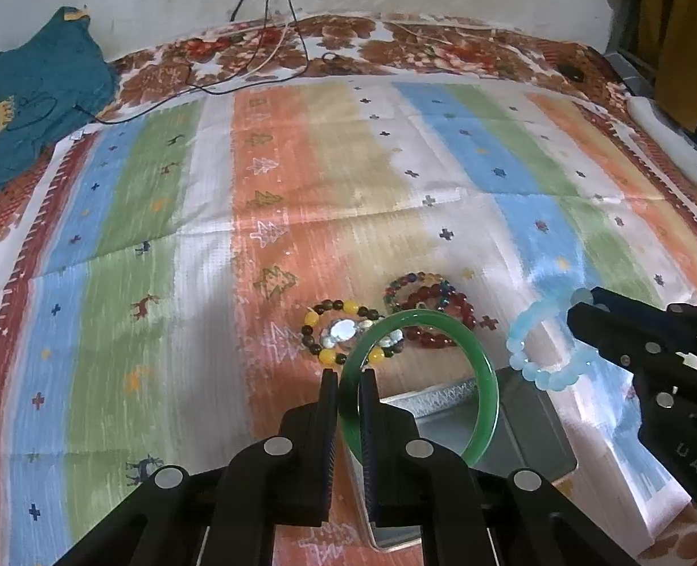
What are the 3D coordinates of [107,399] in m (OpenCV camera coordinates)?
(-0.214, 0.101, 0.244)

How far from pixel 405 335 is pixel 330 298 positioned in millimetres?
77

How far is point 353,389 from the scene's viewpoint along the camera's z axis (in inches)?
4.72

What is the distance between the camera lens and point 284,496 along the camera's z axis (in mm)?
65

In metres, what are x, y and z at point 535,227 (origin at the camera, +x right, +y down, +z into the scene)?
(0.236, -0.072, 0.394)

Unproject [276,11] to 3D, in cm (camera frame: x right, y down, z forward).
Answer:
(-19.8, -76.2, 74.7)

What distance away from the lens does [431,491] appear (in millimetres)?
63

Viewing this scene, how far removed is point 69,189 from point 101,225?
165mm

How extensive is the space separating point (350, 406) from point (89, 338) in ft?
1.014

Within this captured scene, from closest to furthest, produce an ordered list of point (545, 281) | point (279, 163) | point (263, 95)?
point (545, 281) < point (279, 163) < point (263, 95)

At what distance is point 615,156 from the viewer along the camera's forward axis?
1.864 feet

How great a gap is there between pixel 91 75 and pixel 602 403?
113.2 centimetres

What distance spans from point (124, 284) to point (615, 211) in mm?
699

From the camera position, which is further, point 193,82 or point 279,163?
point 193,82

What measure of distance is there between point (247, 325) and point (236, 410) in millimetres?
79

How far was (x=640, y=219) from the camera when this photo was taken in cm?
44.2

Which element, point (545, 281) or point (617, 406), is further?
point (545, 281)

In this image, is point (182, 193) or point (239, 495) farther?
point (182, 193)

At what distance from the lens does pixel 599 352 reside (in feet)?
0.387

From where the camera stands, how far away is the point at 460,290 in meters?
0.333

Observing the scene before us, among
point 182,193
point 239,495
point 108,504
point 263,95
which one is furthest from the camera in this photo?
point 263,95

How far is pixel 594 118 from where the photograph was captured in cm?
67.9

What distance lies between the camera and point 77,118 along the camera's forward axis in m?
0.542
